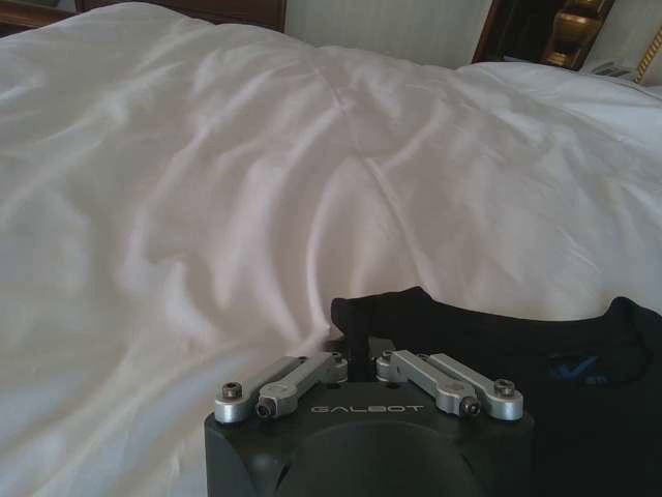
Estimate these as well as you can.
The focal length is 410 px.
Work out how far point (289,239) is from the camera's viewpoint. 30.3 centimetres.
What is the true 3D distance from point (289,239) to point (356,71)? 71.3 centimetres.
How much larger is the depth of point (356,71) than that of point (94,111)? 46.9 centimetres.
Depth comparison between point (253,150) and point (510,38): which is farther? Point (510,38).
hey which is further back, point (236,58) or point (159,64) Point (236,58).
